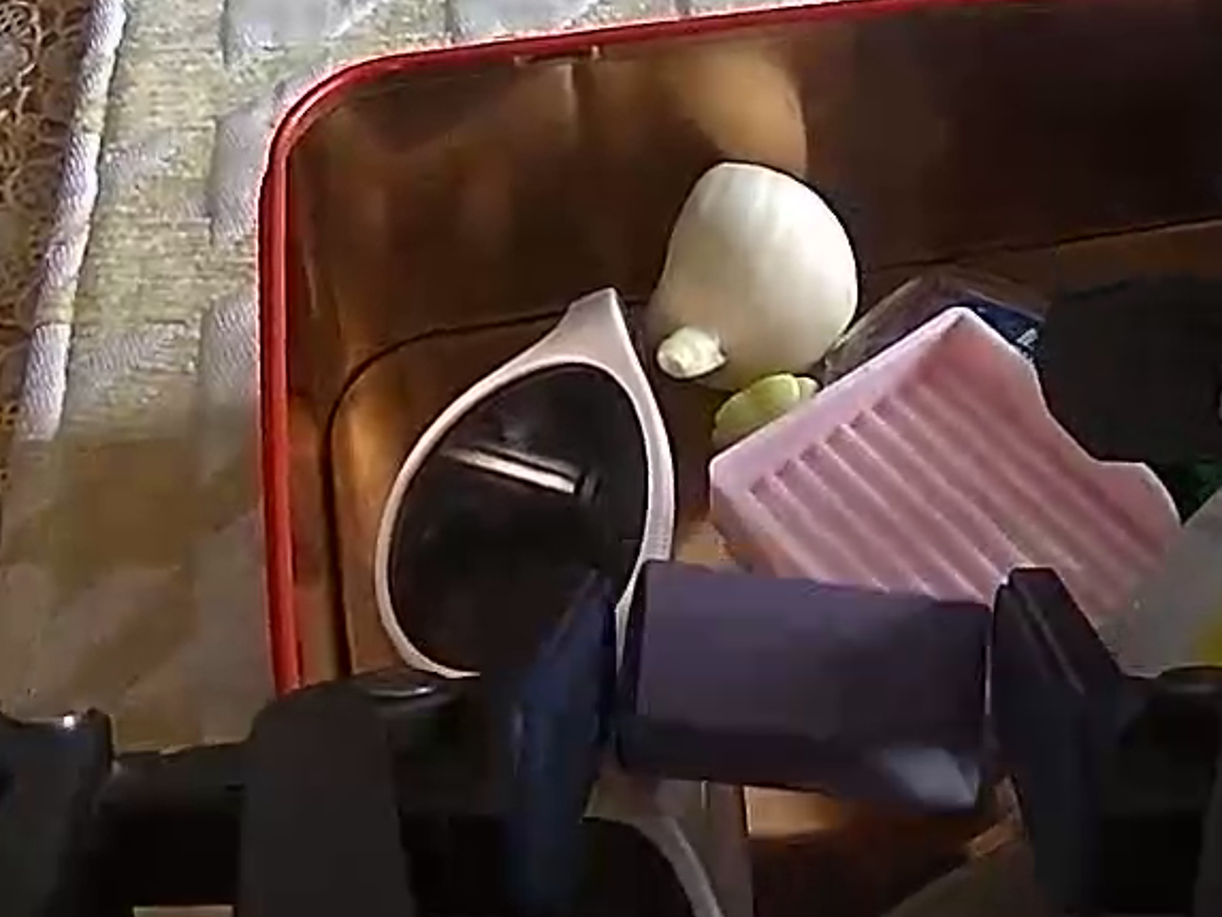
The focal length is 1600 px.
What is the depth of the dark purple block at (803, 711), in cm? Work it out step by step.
Actual size ≈ 1.7 cm
Edge pixels: (794, 787), (820, 586)
Size in pixels = √((820 − 794)² + (787 − 586)²) = 203 px
Distance = focal length × actual size / size in pixels = 1600 × 1.7 / 203 = 13.4 cm
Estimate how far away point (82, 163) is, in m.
0.26
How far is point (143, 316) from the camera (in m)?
0.24
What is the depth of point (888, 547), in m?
0.18
